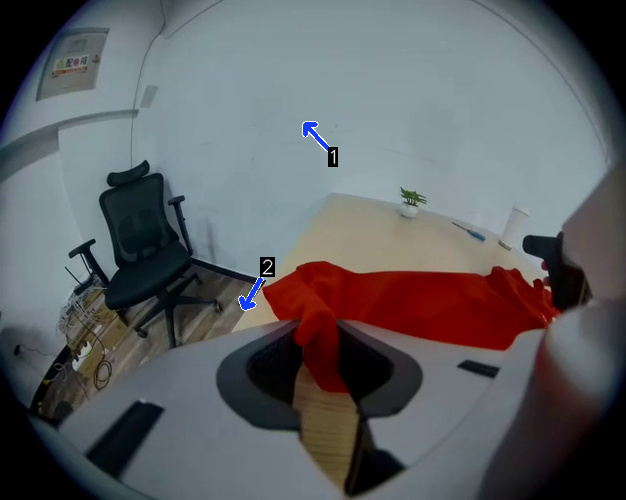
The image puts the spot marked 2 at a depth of 0.953 m.
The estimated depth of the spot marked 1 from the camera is 0.514 m.
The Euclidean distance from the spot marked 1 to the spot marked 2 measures 1.140 m.
